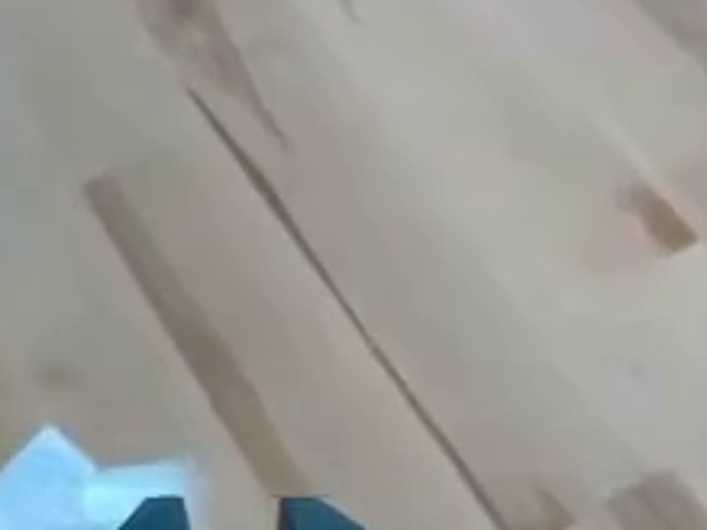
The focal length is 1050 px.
From the camera's viewpoint, is point [159, 105] closer in than point [40, 515]?
Options: No | Yes
No
camera to point [295, 140] distance pls
Options: 14.4 cm | 149.8 cm | 31.5 cm | 68.6 cm
31.5 cm
So how far away from us is point [324, 260] in this picture?
Options: 15.0 cm | 29.8 cm | 59.0 cm
29.8 cm
